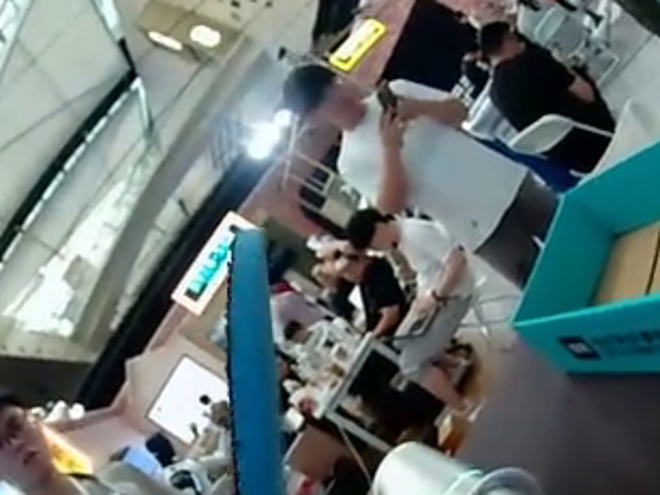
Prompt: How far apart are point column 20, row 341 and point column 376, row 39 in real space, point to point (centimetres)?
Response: 672.2 centimetres

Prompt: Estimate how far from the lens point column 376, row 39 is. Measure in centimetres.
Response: 619.4 centimetres

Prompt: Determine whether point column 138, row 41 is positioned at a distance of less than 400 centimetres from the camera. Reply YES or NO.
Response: NO

